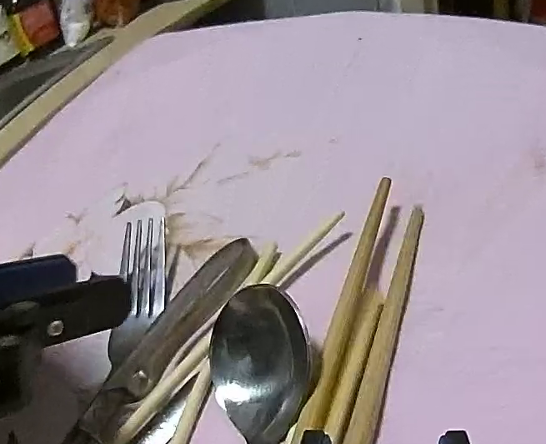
Between the spoon seen at (259, 358) and the spot at (358, 98), the one that comes first in depth is the spoon seen at (259, 358).
Relative to the camera, the spot at (381, 83) sits at a depth of 29.6 centimeters.
Measured in 3D, the distance from the spoon seen at (259, 358) to the brown chopsticks seen at (391, 330) is 4.2 centimeters.
The distance from the camera to the brown chopsticks seen at (391, 330) comes out to 15.3 centimeters.
